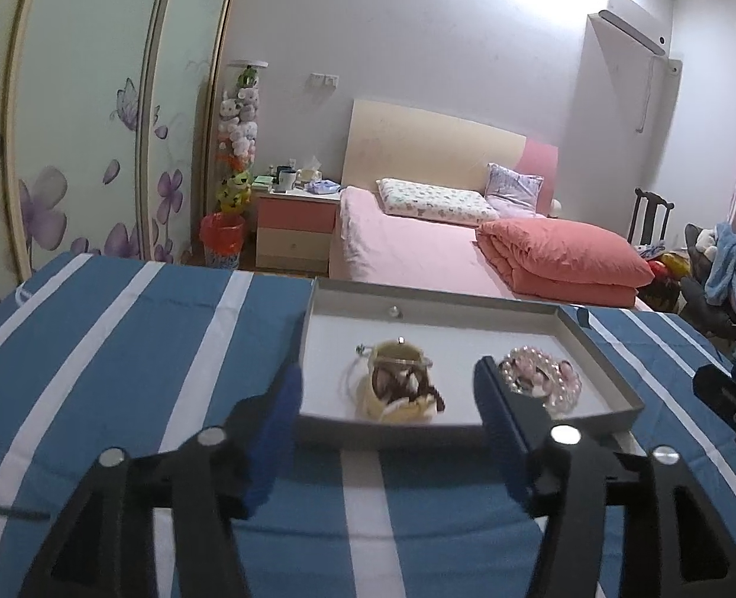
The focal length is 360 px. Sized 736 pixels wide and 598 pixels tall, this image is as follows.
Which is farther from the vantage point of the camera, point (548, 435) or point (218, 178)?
point (218, 178)

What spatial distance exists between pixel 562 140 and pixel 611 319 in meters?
2.294

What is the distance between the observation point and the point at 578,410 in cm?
31.3

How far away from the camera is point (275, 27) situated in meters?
1.686

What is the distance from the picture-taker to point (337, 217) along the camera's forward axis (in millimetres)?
1963

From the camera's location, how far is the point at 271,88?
1.879 meters

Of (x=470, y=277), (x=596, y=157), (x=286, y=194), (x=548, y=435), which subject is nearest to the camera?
(x=548, y=435)

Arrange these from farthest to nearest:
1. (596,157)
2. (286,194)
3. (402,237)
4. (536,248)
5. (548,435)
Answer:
(596,157) > (286,194) > (402,237) > (536,248) > (548,435)

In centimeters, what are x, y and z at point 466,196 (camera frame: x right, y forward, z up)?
(59.4, 208.5, 62.1)

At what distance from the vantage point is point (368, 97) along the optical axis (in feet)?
6.491

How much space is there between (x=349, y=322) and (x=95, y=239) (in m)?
1.125

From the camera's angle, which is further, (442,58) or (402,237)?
(442,58)

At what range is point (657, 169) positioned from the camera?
2.272 meters

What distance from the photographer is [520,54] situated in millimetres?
1884

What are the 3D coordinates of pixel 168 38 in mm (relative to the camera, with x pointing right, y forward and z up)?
(-876, 1074, 1079)

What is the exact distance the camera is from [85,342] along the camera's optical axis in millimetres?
280

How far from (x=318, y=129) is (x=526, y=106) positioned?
142.3 centimetres

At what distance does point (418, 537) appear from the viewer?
0.193 meters

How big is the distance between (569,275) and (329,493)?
4.218 feet

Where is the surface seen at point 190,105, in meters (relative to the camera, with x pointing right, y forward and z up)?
(-0.967, 1.568, 1.005)

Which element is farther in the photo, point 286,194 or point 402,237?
point 286,194

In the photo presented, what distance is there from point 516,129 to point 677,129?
63.41 inches

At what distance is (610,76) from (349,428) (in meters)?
3.126
